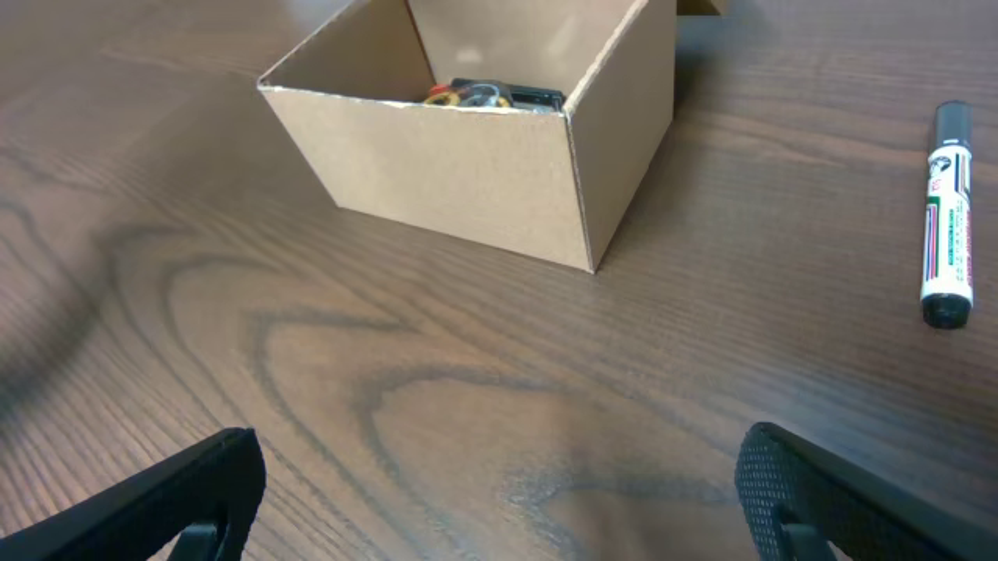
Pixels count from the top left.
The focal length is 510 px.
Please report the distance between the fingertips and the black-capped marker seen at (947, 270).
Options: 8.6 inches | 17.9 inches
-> 8.6 inches
